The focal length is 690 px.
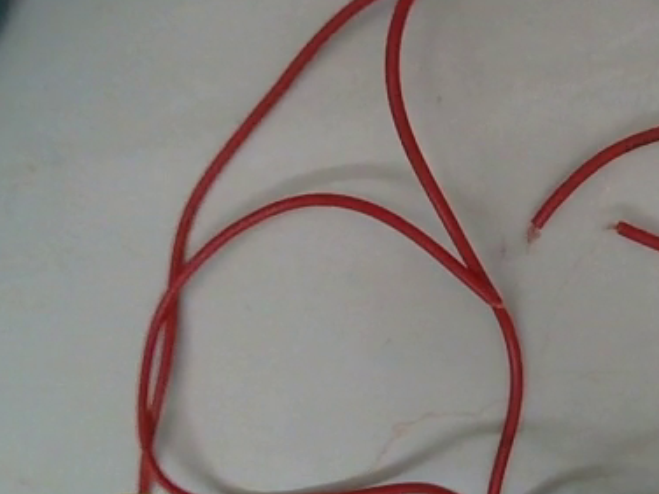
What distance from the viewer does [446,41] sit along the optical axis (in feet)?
0.55

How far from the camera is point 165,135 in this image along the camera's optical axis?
19.1 cm

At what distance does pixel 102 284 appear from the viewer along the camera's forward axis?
0.660ft

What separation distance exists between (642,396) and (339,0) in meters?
0.12

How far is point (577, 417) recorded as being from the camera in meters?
0.17

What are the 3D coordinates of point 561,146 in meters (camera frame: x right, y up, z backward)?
(0.056, 0.024, -0.163)

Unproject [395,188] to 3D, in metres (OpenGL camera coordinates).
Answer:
(0.017, 0.015, -0.175)

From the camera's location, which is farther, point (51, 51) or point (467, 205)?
point (51, 51)

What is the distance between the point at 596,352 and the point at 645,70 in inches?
2.69

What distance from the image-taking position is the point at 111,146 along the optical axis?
19.6cm

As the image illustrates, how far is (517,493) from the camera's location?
17.4 cm

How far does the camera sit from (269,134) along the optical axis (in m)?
0.18

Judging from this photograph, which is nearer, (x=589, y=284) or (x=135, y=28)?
(x=589, y=284)

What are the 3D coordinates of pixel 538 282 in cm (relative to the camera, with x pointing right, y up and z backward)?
(5.2, -0.9, -16.7)

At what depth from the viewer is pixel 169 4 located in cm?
18.7

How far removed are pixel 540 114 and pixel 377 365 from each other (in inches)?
2.99

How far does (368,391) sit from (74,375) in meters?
0.09

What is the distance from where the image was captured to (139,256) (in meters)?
0.20

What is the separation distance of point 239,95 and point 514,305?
0.09 metres
